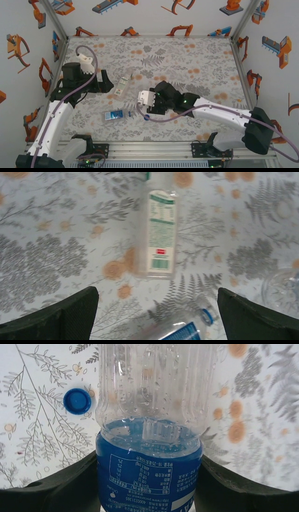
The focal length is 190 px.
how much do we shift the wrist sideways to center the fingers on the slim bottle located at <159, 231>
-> 0.3 cm right
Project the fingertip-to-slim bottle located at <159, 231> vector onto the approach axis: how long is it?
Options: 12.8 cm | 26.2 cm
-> 12.8 cm
